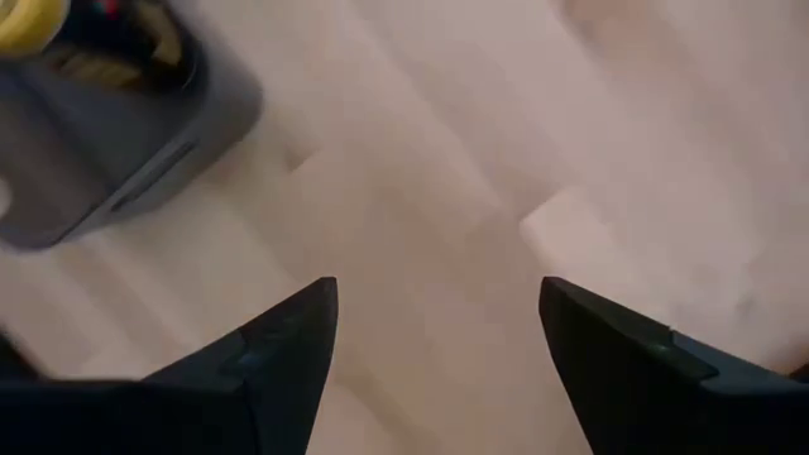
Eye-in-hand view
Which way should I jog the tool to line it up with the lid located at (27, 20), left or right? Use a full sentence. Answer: Horizontally, the lid located at (27, 20) is offset from the gripper to the left.
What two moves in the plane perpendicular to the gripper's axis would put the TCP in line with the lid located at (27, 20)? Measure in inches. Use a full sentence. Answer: In the gripper frame, pointing the fingers straight at the lid located at (27, 20) calls for a shift of 5.8 in left and 2.9 in up.
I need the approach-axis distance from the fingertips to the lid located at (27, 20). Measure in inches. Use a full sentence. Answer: Only counting the approach direction, the lid located at (27, 20) is forward of the fingertip plane by 2.7 in.
